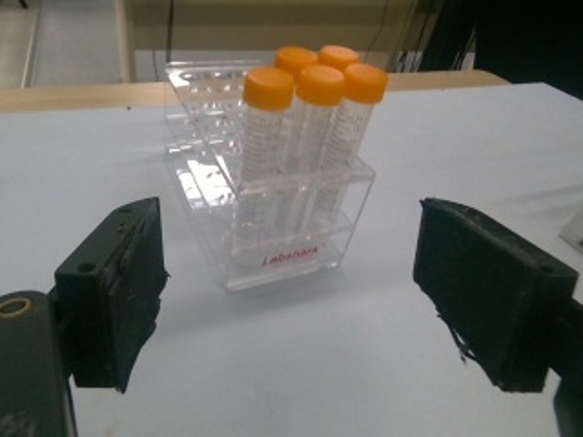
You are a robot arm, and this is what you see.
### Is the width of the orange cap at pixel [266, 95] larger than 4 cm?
No

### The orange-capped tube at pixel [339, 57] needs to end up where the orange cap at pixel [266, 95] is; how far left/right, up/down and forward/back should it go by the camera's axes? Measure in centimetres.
Left 3.7 cm; down 2.7 cm; back 2.5 cm

